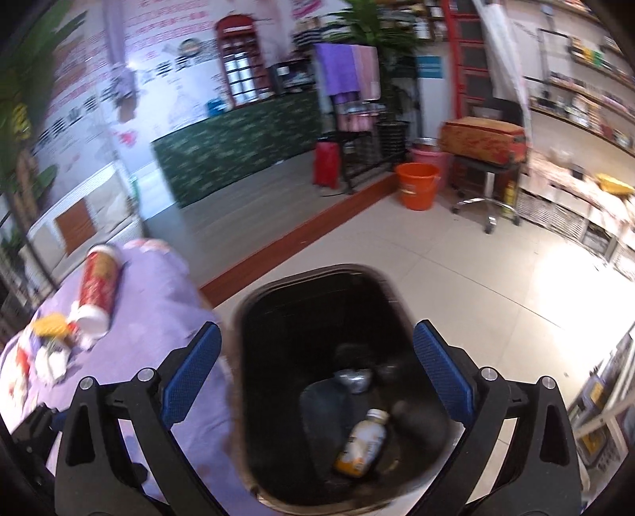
Q1. How far away from the viewer does the point at (357,284) sit, in metres?
A1. 0.35 m.

Q2. How far do you reckon the point at (485,378) is from the point at (479,214), in metres?
A2. 1.70 m.

Q3. depth of the point at (479,214) relative to the point at (485,378), how much more
Use metres.
A3. 1.32 m.

Q4. What's the z-distance of the point at (428,139) from the camera, in metres?
A4. 1.70 m.

Q5. Work out how far the point at (248,193) is from the camera's viewpoint. Use metres.
A5. 1.96 m.

Q6. If I'm looking through this camera, how far away is the point at (254,184), in metres?
A6. 2.13 m.

